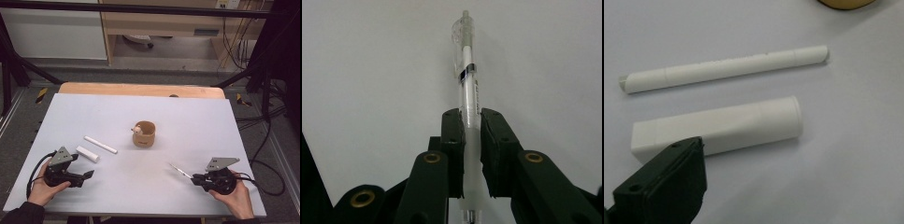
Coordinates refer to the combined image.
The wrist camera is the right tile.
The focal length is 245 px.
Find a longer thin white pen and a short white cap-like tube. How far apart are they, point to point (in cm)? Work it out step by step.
Longer thin white pen: at (725, 67), depth ≈ 16.8 cm
Short white cap-like tube: at (720, 129), depth ≈ 12.5 cm
Gap in the image plane ≈ 4.3 cm
Depth gap = 16.8 - 12.5 = 4.3 cm
Straight-line distance = √(gap in the image plane² + depth gap²) = √(4.3² + 4.3²) = 6.1 cm
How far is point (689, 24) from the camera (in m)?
0.210
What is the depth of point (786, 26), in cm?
21.5
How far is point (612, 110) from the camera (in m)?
0.154
